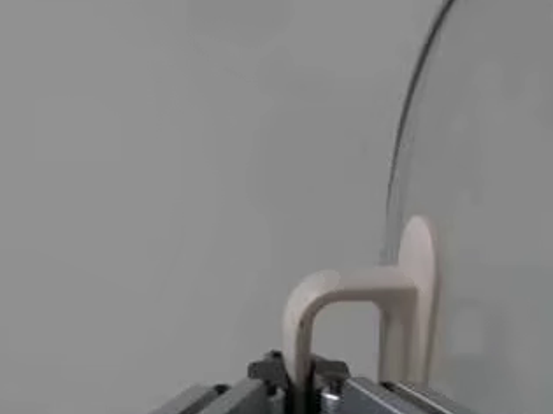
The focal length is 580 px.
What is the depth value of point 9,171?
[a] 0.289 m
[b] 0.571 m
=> [b]
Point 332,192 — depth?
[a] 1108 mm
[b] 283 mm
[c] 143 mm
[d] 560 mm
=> [d]
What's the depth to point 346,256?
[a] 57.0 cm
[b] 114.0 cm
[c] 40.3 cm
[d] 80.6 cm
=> [a]
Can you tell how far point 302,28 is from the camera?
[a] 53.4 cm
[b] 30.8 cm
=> [a]
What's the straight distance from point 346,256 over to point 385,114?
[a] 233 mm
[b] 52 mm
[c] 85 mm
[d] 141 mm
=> [d]
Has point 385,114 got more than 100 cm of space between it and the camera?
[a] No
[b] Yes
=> [a]
